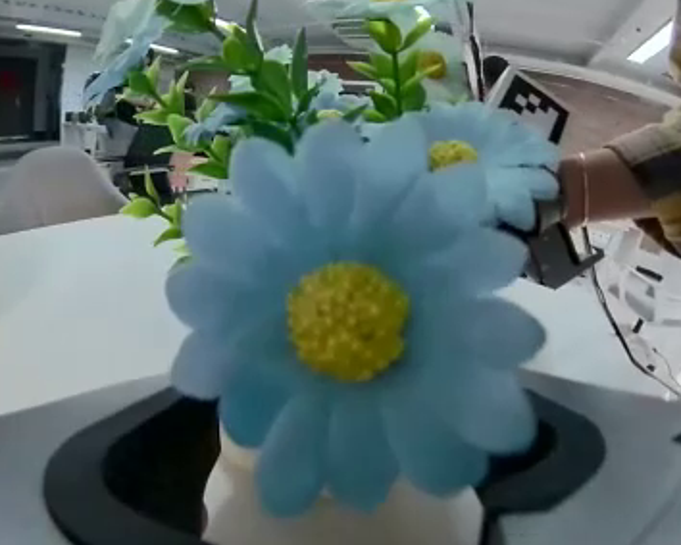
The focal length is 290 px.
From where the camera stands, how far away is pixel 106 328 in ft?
0.526

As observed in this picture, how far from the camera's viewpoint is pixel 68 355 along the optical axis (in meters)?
0.131

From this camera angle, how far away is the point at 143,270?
232 mm

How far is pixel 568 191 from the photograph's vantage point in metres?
0.184

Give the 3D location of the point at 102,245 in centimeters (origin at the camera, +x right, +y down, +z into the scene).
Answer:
(-24.7, -2.0, 25.0)

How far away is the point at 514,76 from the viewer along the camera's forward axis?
0.175 meters

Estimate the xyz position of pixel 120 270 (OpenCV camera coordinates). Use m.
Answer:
(-0.195, 0.004, 0.221)

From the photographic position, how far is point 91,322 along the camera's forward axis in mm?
159

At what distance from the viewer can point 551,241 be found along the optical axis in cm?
19.9

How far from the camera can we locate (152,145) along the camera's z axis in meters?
1.438

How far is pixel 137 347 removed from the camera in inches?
6.09
